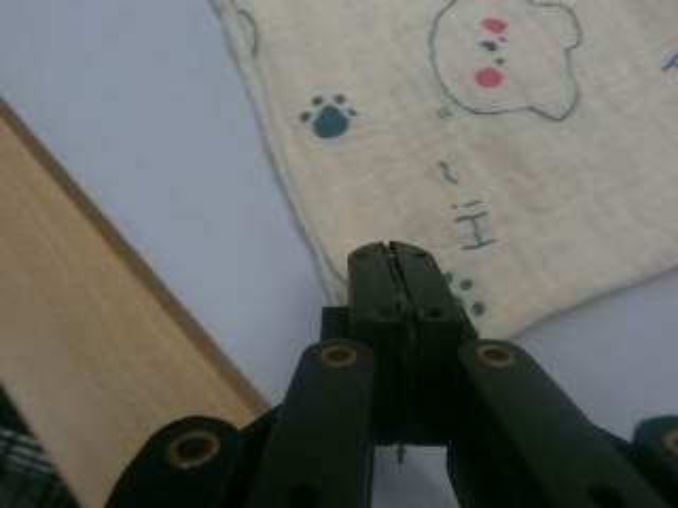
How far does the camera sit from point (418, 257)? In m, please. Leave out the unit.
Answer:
0.105
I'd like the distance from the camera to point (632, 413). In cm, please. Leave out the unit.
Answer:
11.9
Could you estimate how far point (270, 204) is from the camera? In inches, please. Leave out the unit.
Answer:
6.4
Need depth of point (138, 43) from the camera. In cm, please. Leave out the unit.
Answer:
18.2
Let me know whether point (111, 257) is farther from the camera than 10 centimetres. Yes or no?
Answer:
yes
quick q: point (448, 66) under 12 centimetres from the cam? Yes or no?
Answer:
no
